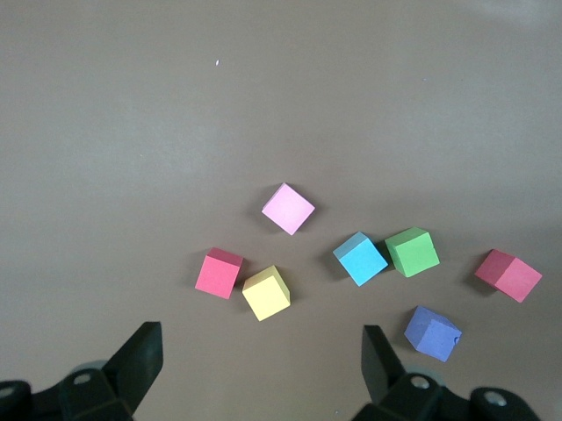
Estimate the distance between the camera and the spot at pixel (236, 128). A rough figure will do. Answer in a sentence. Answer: It's roughly 59 cm from the lens.
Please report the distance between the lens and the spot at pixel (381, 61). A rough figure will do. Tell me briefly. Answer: Close to 58 cm.
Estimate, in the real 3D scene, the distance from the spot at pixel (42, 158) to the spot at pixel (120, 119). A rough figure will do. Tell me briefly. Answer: Looks like 15 cm.
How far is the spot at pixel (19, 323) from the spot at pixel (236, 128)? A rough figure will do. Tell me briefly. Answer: About 54 cm.
